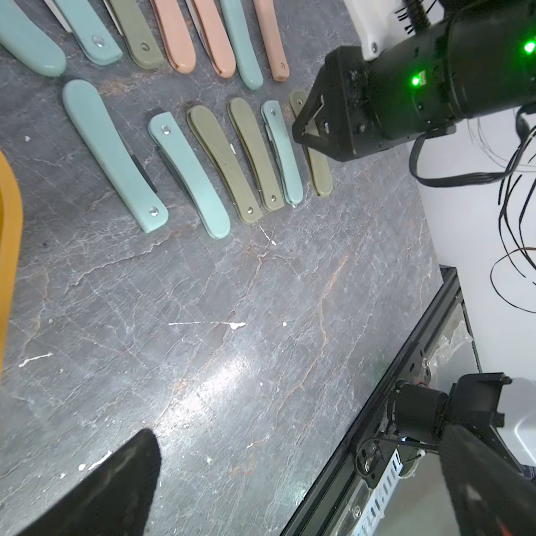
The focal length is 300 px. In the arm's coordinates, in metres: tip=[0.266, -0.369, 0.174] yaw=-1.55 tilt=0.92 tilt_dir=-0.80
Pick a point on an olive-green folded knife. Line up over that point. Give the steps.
Olive-green folded knife: pixel (320, 178)
Where the gripper would land: (139, 366)
Gap right in the image ~ 0.179 m
Gap up in the image ~ 0.175 m
Image right, in the arm's axes = (cos(yaw), sin(yaw)) = (cos(-1.55), sin(-1.55)) = (0.021, -1.000)
Image up, in the arm's axes = (-sin(yaw), cos(yaw)) = (1.000, 0.021)
Move = gap right * image right + gap up * image up = 0.179 * (0.021, -1.000) + 0.175 * (1.000, 0.021) = (0.179, -0.175) m
Target = tip + move = (0.266, -0.369) + (0.179, -0.175) = (0.445, -0.544) m
Length of the move = sqrt(0.179**2 + (-0.175)**2) = 0.250 m
Lined up before the move (within 0.02 m)? 0.250 >= 0.02, so no
